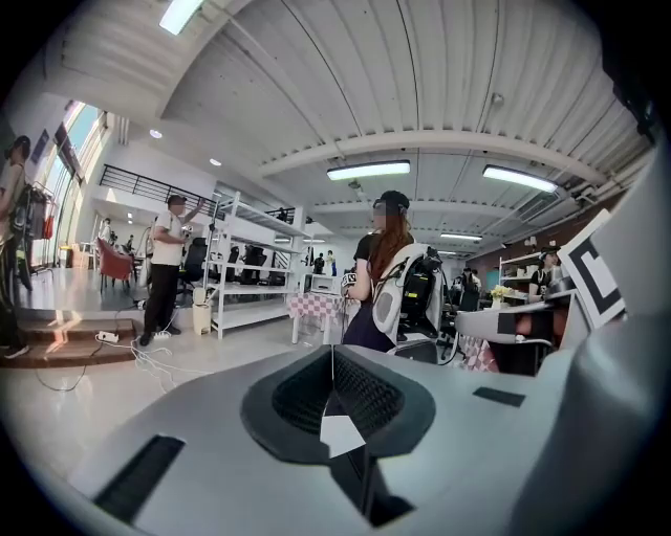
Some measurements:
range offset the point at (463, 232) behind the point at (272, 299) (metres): 0.66
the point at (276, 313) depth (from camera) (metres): 2.75
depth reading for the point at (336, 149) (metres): 1.84
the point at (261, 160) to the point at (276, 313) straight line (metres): 2.81
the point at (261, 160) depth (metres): 2.39
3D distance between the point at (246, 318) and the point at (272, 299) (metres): 1.29
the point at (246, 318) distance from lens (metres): 2.22
